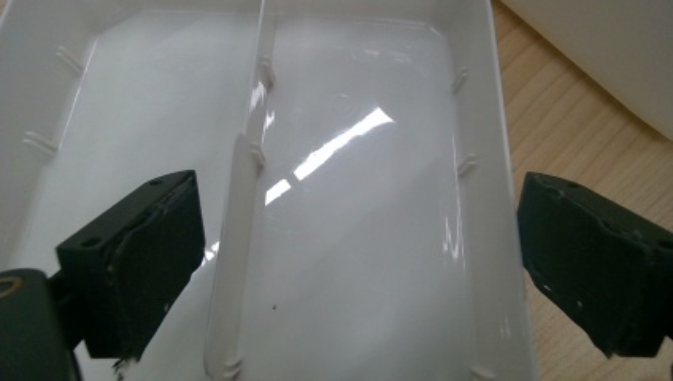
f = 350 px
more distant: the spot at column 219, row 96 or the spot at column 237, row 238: The spot at column 219, row 96.
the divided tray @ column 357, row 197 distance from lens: 0.128 m.
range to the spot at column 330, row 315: 0.111 m.
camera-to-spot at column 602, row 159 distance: 0.141 m.
